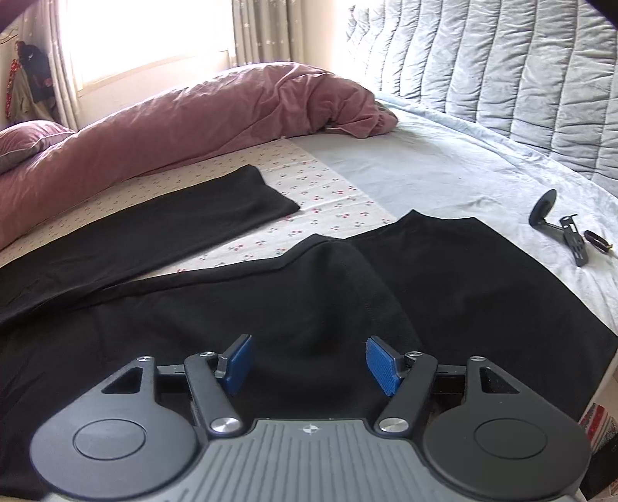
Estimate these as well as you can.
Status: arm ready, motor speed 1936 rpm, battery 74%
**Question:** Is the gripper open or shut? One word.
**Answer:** Open

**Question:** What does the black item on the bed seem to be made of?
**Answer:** Fabric

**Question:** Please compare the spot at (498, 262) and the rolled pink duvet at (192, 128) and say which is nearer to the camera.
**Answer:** spot at (498, 262)

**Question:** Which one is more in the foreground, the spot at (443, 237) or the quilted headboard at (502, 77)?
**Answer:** spot at (443, 237)

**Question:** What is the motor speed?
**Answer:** 1936 rpm

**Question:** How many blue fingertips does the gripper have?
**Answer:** The gripper has two blue fingertips.

